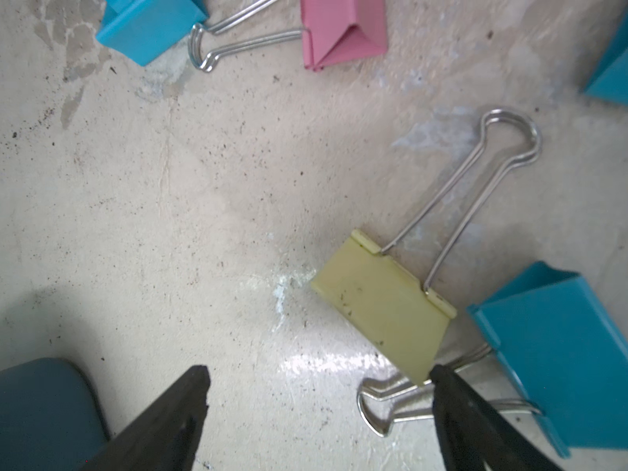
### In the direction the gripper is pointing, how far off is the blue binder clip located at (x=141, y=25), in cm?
about 10 cm

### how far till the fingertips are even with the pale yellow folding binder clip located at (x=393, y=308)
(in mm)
about 16 mm

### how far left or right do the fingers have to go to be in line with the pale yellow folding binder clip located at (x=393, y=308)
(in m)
right: 0.03 m

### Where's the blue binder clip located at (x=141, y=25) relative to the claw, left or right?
left

